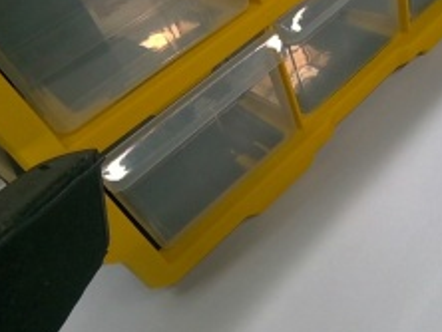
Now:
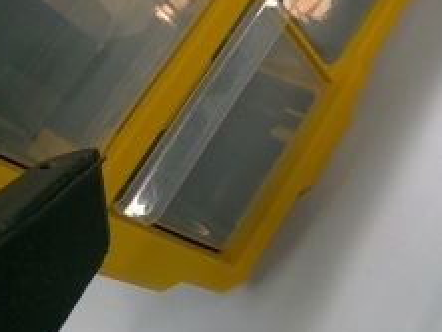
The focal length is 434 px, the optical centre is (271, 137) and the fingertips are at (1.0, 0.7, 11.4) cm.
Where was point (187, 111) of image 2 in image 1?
[180, 105]
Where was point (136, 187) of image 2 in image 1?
[117, 153]
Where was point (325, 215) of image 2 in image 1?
[265, 243]
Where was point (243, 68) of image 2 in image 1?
[238, 84]
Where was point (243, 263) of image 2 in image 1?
[180, 265]
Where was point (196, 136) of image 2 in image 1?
[182, 126]
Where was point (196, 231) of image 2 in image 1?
[148, 220]
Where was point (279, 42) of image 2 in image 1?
[268, 79]
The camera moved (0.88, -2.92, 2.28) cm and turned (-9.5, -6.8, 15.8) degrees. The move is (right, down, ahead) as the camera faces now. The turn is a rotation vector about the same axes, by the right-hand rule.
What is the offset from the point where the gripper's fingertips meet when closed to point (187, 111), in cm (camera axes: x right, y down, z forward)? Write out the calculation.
In image 1: (180, 105)
Lens distortion: small
Without the rotation = (180, 105) rotated by (9.5, 6.8, -15.8) degrees = (216, 53)
Shift in y = 53 - 111 = -58 px
Pixels from centre = 53 - 137 = -84 px
Depth = (focal length * move down - pixels from centre * move ahead) / shift = (434 * (-2.92) - (-84) * 2.28) / (-58) = (-1267.28 - (-191.52)) / (-58) = -1075.76 / (-58) = 18.5 cm
Right of the camera = (x - centre x) * depth / focal length = (187 - 271) * 18.5 / 434 = -3.6 cm
Down from the camera = (y - centre y) * depth / focal length = (111 - 137) * 18.5 / 434 = -1.1 cm
From the fingertips = (right, down, depth) - fingertips = (-3.6, -1.1, 18.5) - (1.0, 0.7, 11.4) = (-4.6, -1.8, 7.1) cm
Would closing now pinch that exact spot? no
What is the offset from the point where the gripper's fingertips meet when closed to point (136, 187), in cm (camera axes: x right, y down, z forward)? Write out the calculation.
In image 1: (117, 153)
Lens distortion: small
Without the rotation = (117, 153) rotated by (9.5, 6.8, -15.8) degrees = (172, 115)
Shift in y = 115 - 187 = -72 px
Pixels from centre = 115 - 137 = -22 px
Depth = (focal length * move down - pixels from centre * move ahead) / shift = (434 * (-2.92) - (-22) * 2.28) / (-72) = (-1267.28 - (-50.16)) / (-72) = -1217.12 / (-72) = 16.9 cm
Right of the camera = (x - centre x) * depth / focal length = (136 - 271) * 16.9 / 434 = -5.3 cm
Down from the camera = (y - centre y) * depth / focal length = (187 - 137) * 16.9 / 434 = 1.9 cm
From the fingertips = (right, down, depth) - fingertips = (-5.3, 1.9, 16.9) - (1.0, 0.7, 11.4) = (-6.3, 1.2, 5.5) cm
Would closing now pinch that exact spot? no
